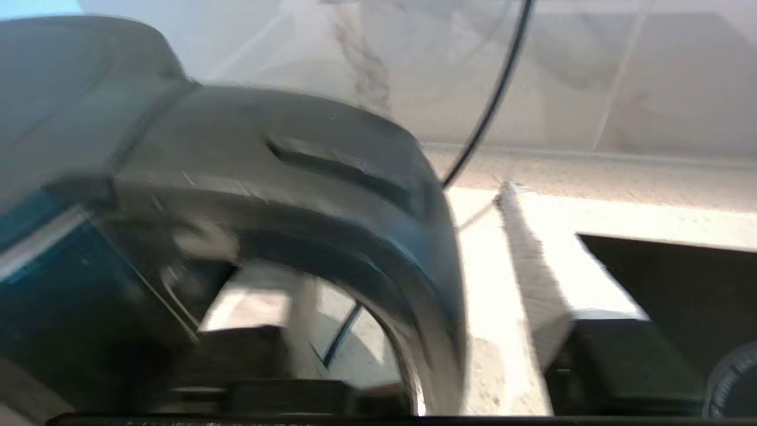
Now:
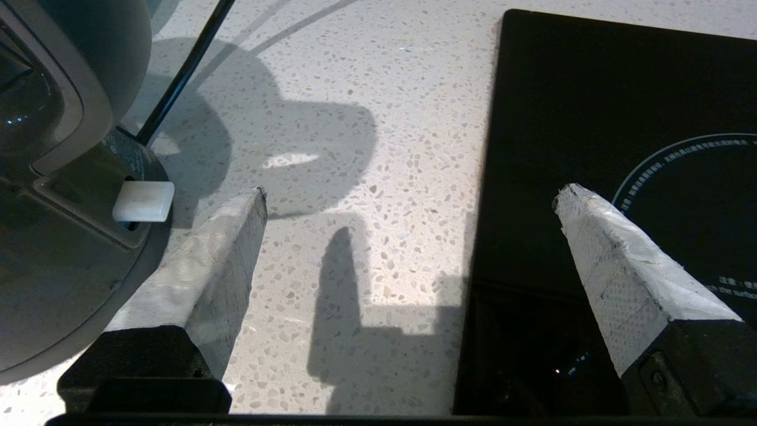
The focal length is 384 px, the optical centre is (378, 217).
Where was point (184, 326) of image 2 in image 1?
on the gripper
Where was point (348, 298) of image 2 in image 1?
out of view
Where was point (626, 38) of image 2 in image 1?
[670, 256]
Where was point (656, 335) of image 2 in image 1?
on the gripper
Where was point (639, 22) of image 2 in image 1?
[675, 240]
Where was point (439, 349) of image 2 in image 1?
out of view
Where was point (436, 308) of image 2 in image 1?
out of view
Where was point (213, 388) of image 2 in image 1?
on the gripper
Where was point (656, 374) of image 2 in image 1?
on the gripper
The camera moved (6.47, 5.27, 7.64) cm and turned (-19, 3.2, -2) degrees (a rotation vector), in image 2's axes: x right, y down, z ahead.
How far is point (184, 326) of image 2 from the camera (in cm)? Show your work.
Match in image 1: it moves with the camera, so can't triangulate
Depth ≈ 7.5 cm
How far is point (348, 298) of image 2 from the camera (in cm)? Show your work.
Match in image 1: out of view, so can't triangulate
Depth ≈ 18.2 cm
